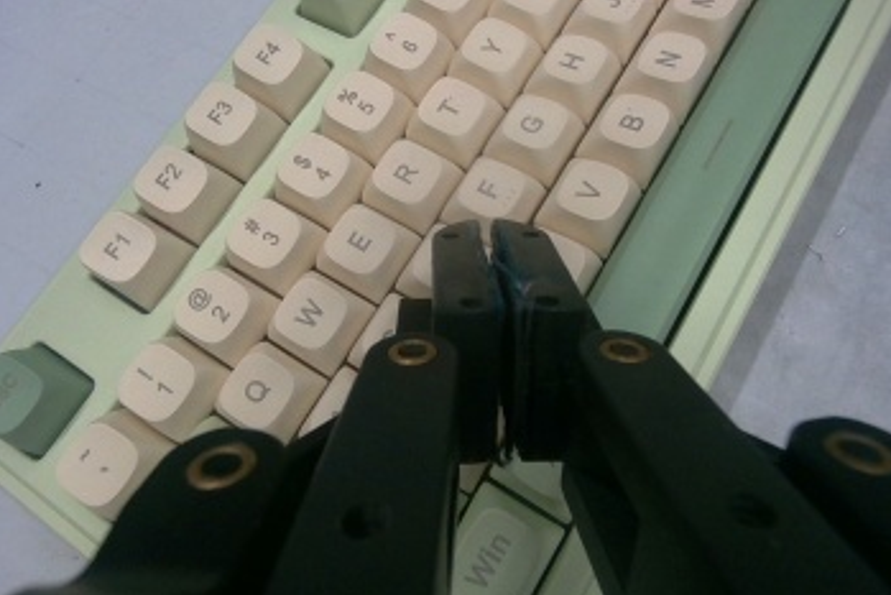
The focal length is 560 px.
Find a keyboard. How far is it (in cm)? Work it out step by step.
Pixel: (299, 190)
Opposite edges: (22, 320), (854, 93)
Size in pixels = √((854 − 22)² + (320 − 93)²) = 862 px
Physical size ≈ 20.0 cm
Distance from the camera = focal length × physical size ÷ size in pixels = 560 × 20.0 ÷ 862 = 13.0 cm
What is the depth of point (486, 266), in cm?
9.3
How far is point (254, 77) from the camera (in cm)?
13.0
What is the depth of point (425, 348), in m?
0.08
